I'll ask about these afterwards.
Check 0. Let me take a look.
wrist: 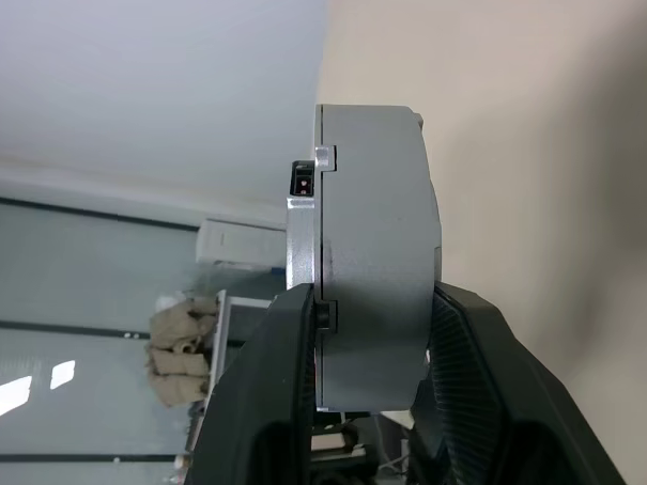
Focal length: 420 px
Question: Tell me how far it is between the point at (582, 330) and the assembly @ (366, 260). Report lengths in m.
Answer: About 0.129 m.

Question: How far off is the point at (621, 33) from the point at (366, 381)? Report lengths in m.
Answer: About 0.176 m.

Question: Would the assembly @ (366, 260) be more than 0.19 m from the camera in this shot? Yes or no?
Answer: No.

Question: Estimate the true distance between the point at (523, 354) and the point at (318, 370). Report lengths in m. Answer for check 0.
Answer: About 0.046 m.

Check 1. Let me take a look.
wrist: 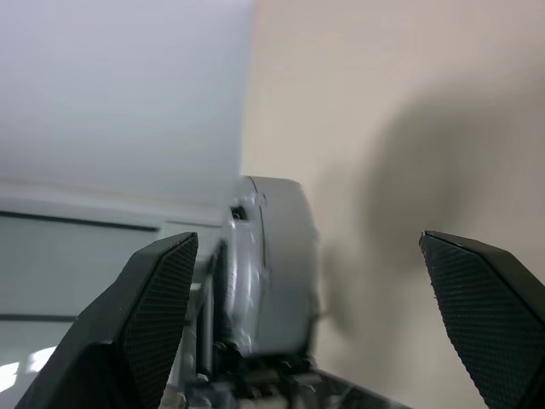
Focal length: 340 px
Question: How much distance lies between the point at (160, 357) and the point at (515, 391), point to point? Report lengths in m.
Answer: About 0.070 m.

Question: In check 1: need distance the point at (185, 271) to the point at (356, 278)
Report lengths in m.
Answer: About 0.175 m.

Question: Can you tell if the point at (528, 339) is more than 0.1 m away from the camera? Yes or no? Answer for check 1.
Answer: No.

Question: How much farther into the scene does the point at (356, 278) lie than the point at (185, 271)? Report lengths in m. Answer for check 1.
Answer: About 0.149 m.

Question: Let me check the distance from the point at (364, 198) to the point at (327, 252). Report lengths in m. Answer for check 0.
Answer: About 0.016 m.

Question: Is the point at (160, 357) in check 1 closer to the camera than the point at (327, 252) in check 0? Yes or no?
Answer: Yes.

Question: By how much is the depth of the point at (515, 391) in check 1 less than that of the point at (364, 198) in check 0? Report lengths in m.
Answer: 0.034 m.

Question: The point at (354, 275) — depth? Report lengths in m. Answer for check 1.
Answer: About 0.241 m.

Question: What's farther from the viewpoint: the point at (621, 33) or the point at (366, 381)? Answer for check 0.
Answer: The point at (621, 33).

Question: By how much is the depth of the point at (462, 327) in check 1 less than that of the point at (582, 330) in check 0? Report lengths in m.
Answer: 0.092 m.

